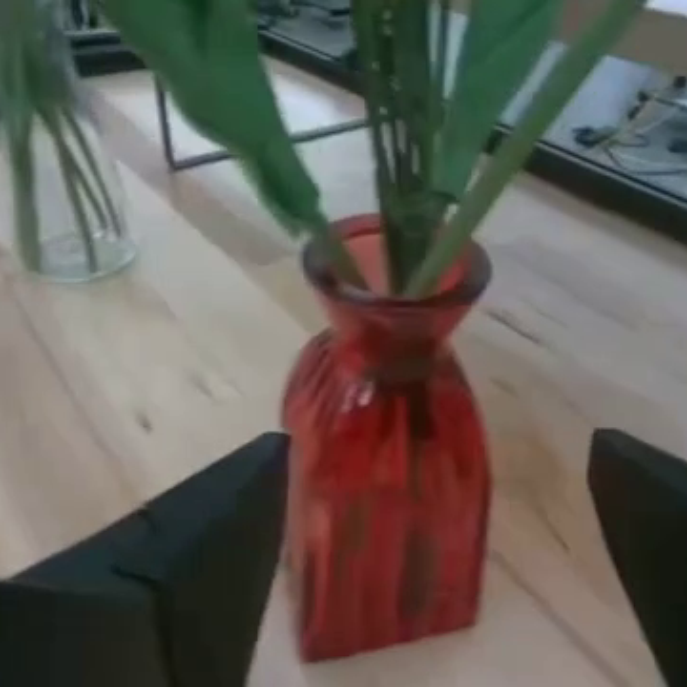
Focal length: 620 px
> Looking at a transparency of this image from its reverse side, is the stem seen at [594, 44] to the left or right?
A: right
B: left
B
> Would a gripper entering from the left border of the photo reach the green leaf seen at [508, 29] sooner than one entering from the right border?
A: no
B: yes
A
